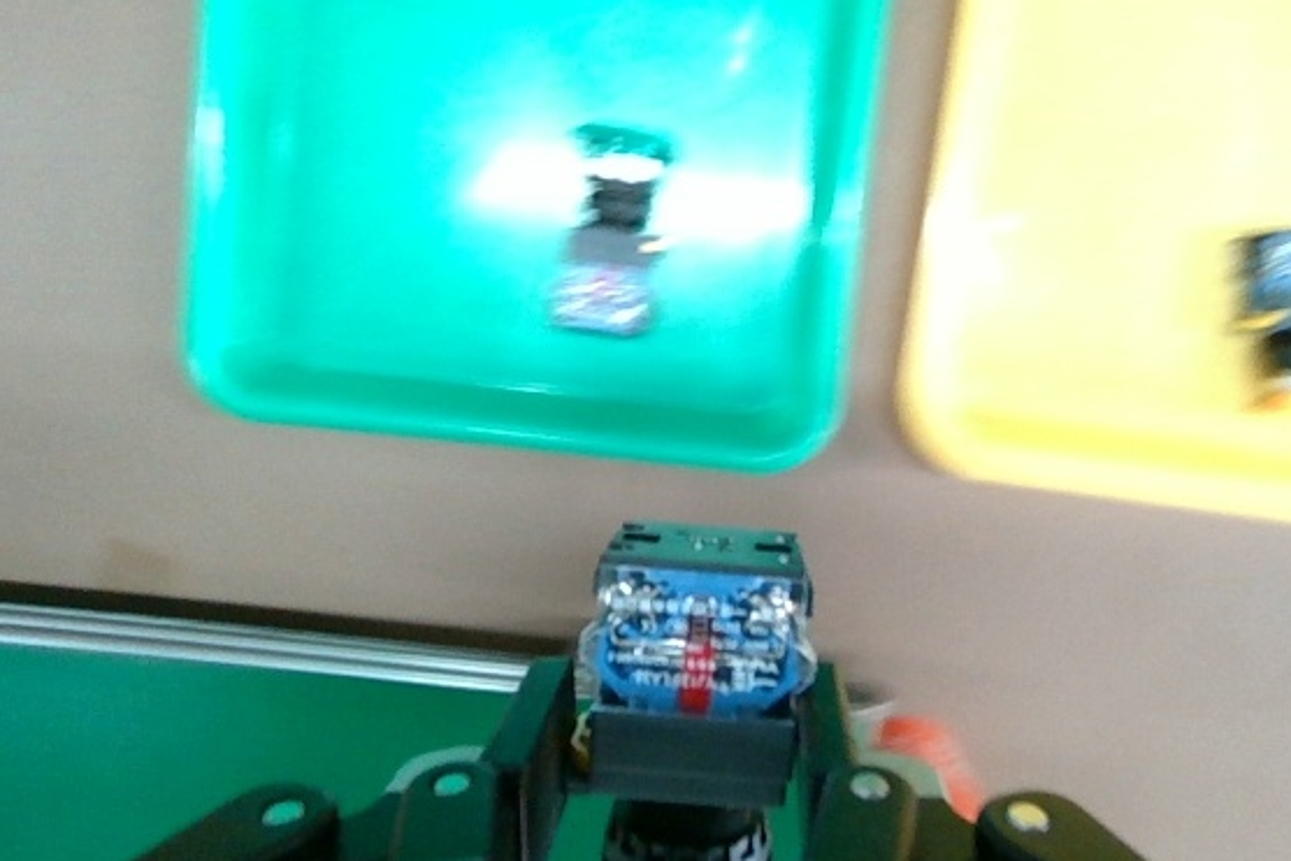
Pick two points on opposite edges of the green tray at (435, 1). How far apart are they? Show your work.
Real size ≈ 25.5 cm
Opposite edges: (195, 112), (867, 151)
Size in the image = √((867 - 195)² + (151 - 112)²) = 673 px
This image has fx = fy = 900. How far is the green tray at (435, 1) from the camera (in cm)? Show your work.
Distance = focal length · real size / size in the image = 900 · 25.5 / 673 = 34.1 cm
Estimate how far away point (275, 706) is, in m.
0.310
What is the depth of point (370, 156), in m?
0.360
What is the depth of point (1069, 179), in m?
0.377
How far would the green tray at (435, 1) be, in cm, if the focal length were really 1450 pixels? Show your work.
Distance = focal length · real size / size in the image = 1450 · 25.5 / 673 = 54.9 cm
